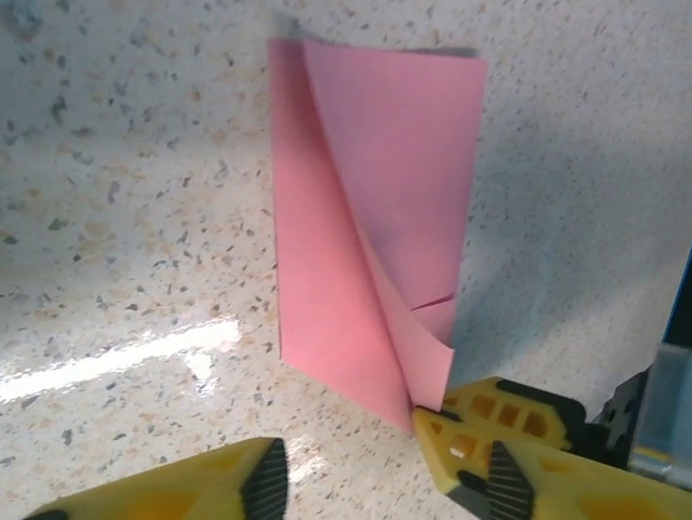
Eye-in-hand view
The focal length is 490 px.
Query: How far do the arm's fingertips sit from the paper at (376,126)?
Options: 111mm | 51mm
Result: 111mm
